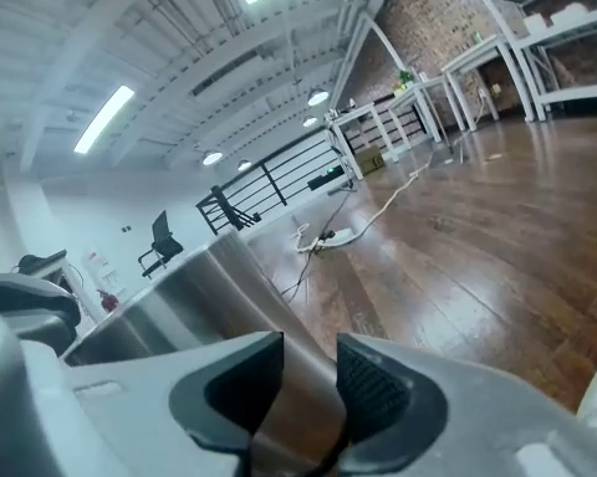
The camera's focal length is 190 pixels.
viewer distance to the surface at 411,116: 2.74 metres
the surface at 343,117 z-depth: 1.88 metres
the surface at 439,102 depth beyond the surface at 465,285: 1.82 metres
